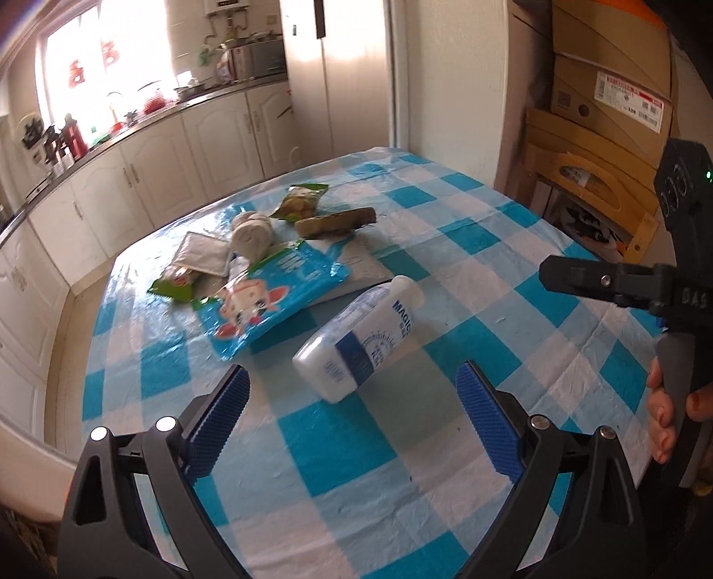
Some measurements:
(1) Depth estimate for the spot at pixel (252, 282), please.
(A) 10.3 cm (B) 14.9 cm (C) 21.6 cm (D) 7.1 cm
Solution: (C) 21.6 cm
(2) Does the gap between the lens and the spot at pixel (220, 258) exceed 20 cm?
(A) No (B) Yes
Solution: (B) Yes
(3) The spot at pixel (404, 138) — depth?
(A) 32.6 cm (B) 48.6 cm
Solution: (B) 48.6 cm
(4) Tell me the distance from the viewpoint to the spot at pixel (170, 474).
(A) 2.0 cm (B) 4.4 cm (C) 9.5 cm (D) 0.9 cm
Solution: (B) 4.4 cm
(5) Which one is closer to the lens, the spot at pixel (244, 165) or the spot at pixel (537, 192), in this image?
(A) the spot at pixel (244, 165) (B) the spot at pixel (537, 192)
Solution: (B) the spot at pixel (537, 192)
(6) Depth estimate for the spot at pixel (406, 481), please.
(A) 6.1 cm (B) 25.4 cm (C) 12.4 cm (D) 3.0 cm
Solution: (C) 12.4 cm
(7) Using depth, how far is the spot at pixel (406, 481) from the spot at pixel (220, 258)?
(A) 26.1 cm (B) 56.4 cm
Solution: (A) 26.1 cm
